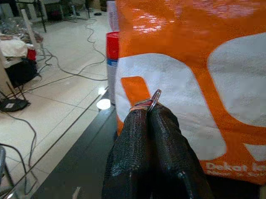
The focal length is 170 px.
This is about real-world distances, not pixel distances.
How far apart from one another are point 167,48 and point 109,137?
0.258 metres

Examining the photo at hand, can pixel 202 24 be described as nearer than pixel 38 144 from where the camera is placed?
Yes

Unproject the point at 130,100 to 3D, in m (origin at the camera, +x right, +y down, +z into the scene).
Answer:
(-0.004, 0.002, 0.272)

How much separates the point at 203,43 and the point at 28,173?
375 millimetres

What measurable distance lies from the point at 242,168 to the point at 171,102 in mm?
148

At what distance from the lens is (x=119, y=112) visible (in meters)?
0.310

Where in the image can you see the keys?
(154,98)

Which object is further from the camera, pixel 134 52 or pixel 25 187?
pixel 25 187

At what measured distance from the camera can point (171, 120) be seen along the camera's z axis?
79 millimetres

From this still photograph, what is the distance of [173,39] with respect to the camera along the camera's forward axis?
196mm

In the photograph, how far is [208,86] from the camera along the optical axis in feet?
0.662

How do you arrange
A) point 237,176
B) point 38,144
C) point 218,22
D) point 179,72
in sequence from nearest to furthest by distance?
1. point 218,22
2. point 179,72
3. point 237,176
4. point 38,144

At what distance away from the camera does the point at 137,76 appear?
0.246 m

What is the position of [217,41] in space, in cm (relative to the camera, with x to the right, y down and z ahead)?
(8.9, -6.1, 17.5)

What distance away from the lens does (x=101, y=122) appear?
433 millimetres

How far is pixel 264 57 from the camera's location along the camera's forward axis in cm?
16.5

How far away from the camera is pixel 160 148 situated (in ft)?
0.208

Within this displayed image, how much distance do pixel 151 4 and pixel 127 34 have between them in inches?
2.06
